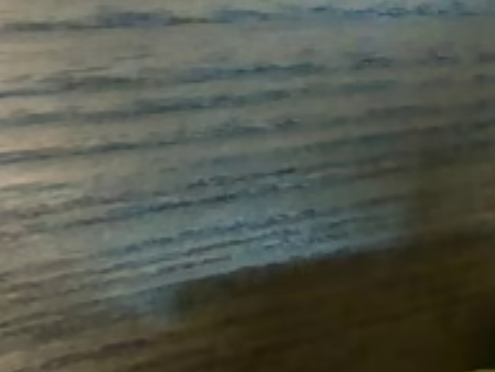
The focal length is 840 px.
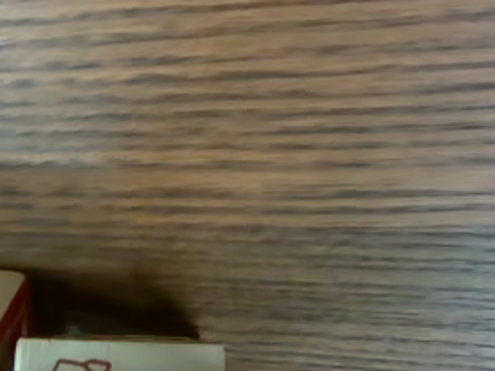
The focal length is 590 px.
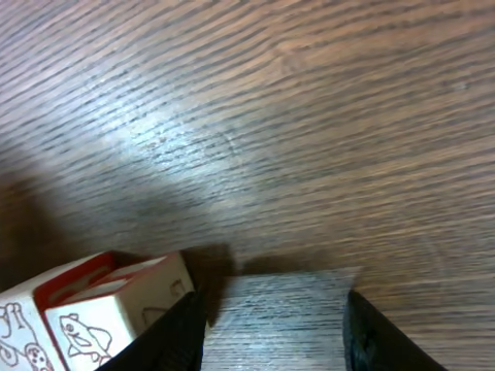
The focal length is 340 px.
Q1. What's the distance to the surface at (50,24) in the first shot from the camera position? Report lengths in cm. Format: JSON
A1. {"estimate_cm": 7.5}

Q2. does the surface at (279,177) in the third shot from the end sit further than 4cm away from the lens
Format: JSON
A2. {"estimate": true}

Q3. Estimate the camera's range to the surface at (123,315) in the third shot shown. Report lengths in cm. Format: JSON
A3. {"estimate_cm": 9.0}

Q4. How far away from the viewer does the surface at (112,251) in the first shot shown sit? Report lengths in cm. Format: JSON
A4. {"estimate_cm": 8.4}

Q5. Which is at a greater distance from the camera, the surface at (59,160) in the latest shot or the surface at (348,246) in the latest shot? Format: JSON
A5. {"estimate": "surface at (59,160) in the latest shot"}

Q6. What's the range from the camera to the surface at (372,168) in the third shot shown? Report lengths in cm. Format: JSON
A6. {"estimate_cm": 8.6}

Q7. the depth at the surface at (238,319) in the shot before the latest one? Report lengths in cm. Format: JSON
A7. {"estimate_cm": 10.8}

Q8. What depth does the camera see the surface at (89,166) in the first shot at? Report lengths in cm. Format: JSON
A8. {"estimate_cm": 8.0}

